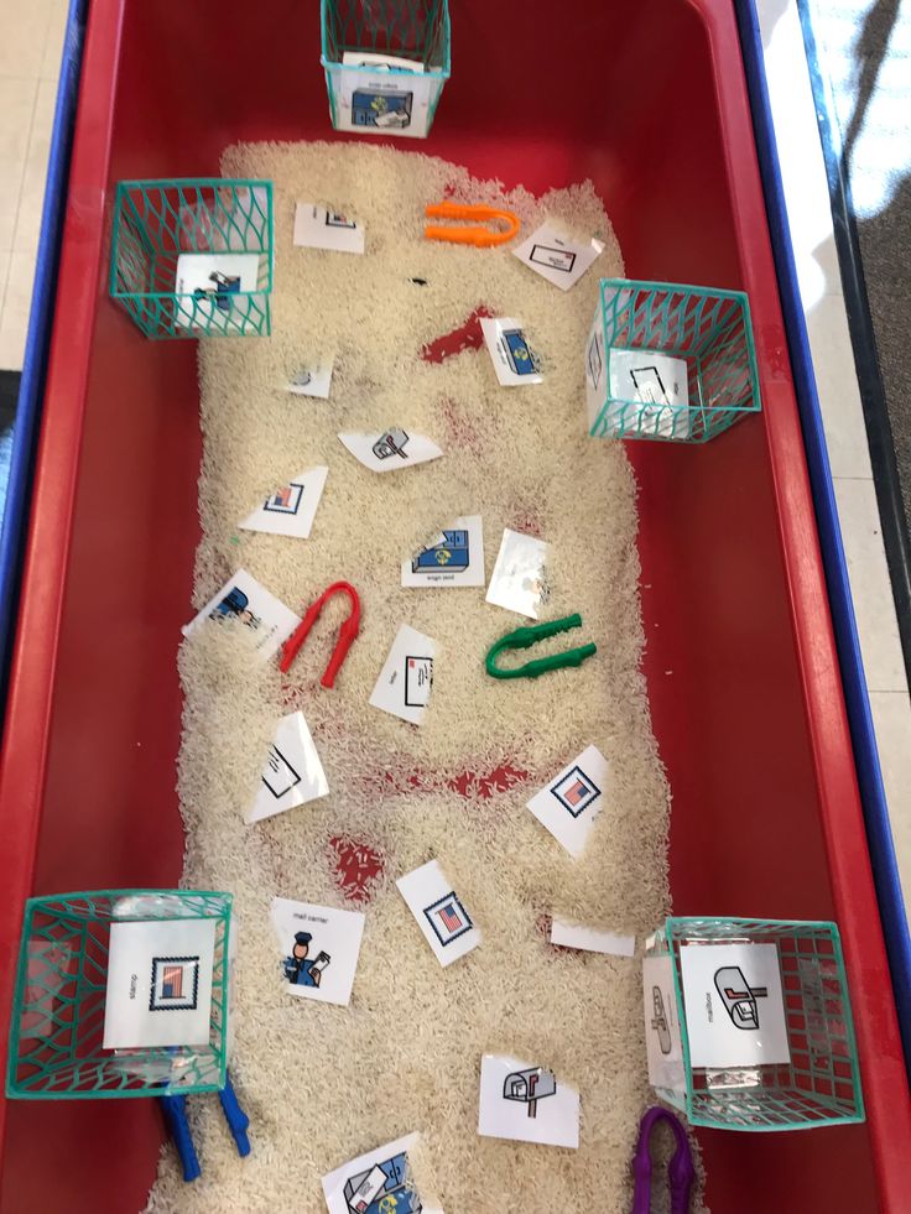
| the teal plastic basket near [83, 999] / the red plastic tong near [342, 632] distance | 0.39 m. |
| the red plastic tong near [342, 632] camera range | 1.17 m. |
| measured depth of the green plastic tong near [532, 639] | 1.19 m. |
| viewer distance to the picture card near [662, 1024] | 1.02 m. |
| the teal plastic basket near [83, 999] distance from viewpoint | 0.98 m. |
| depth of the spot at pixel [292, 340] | 1.29 m. |
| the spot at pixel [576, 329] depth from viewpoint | 1.33 m. |
